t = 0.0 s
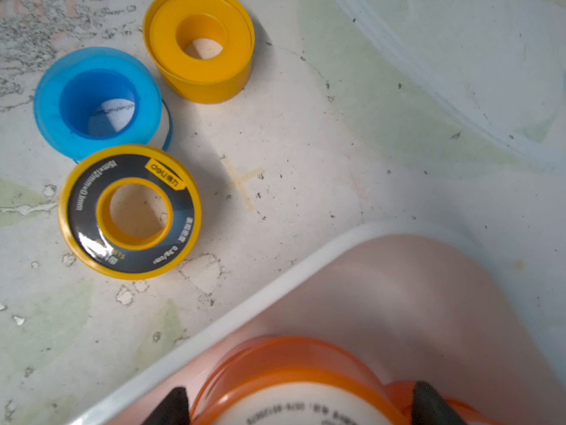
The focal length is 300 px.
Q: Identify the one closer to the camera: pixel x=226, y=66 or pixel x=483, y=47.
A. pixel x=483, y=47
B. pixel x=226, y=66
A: B. pixel x=226, y=66
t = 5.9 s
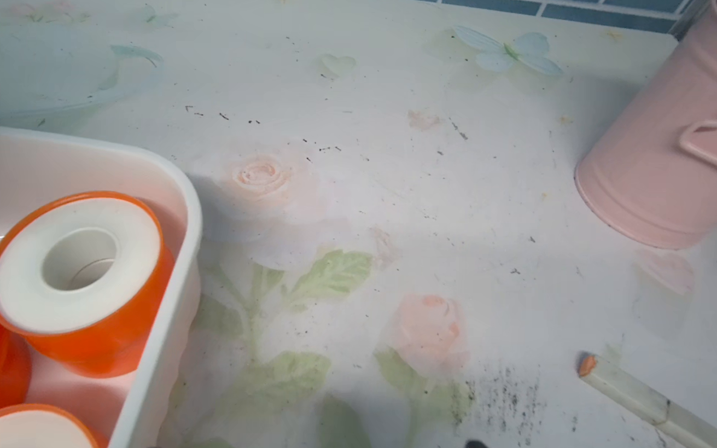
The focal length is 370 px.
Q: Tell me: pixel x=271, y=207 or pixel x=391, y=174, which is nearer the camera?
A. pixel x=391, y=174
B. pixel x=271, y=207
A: B. pixel x=271, y=207
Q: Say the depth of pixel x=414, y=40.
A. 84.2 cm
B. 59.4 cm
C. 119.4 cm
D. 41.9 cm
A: D. 41.9 cm
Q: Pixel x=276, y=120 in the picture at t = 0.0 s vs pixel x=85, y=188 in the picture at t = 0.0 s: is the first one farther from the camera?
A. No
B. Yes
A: B. Yes
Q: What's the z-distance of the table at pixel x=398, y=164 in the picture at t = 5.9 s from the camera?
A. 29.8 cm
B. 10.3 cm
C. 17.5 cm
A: A. 29.8 cm
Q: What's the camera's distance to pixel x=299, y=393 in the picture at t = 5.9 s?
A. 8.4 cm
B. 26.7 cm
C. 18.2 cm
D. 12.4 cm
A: C. 18.2 cm
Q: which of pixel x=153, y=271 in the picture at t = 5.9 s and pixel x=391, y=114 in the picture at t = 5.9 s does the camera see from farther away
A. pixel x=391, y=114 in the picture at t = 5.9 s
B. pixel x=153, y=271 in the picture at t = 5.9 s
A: A. pixel x=391, y=114 in the picture at t = 5.9 s
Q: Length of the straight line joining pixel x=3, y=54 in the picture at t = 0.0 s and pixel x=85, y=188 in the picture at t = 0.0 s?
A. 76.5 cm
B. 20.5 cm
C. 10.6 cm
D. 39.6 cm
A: C. 10.6 cm
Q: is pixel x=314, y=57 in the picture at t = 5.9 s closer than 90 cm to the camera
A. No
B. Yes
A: B. Yes
